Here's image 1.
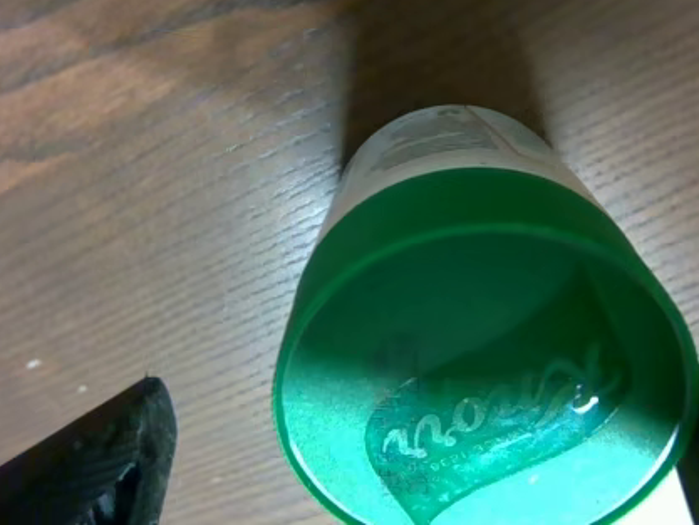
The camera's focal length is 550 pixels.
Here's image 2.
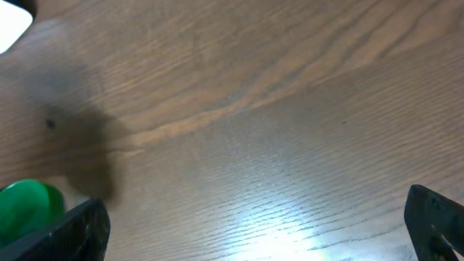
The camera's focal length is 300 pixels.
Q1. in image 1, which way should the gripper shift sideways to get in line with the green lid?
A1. right

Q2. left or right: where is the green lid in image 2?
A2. left

